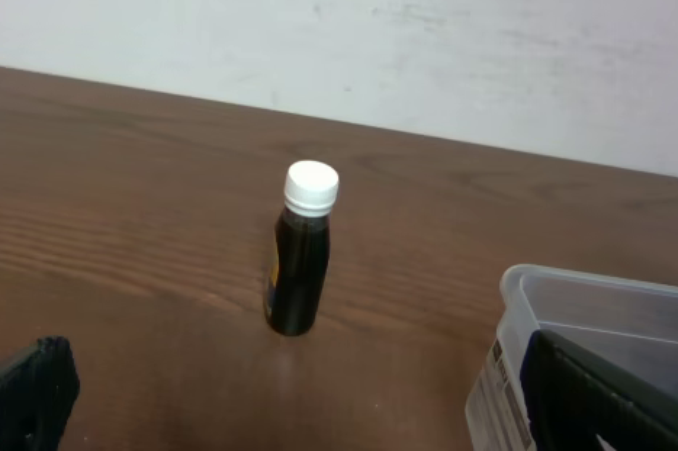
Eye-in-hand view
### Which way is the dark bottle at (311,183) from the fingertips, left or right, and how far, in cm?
About 1.3 cm right.

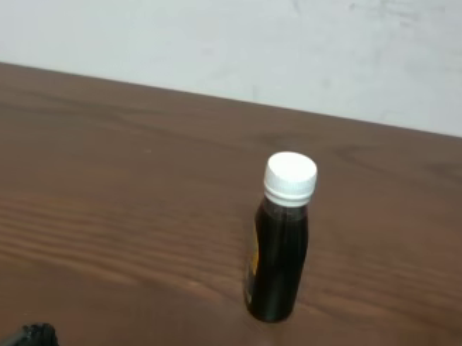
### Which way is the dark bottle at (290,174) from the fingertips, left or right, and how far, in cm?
About 1.3 cm right.

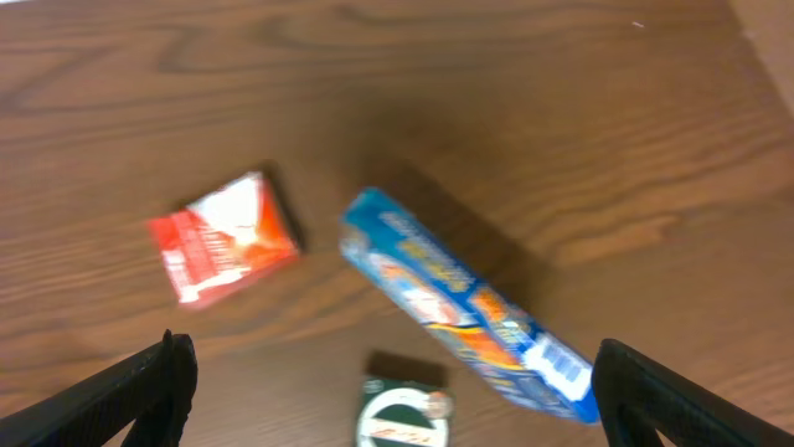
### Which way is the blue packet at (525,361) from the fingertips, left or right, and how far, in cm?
About 6.8 cm right.

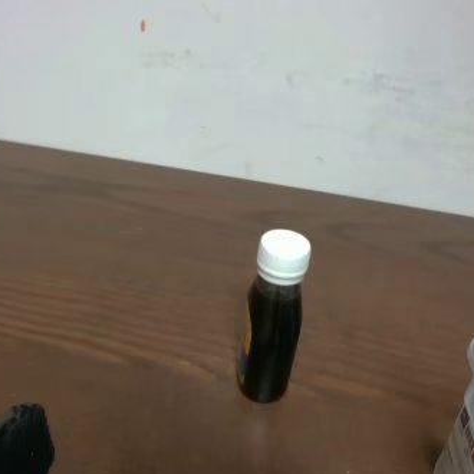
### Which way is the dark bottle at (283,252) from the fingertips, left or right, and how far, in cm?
About 1.3 cm right.

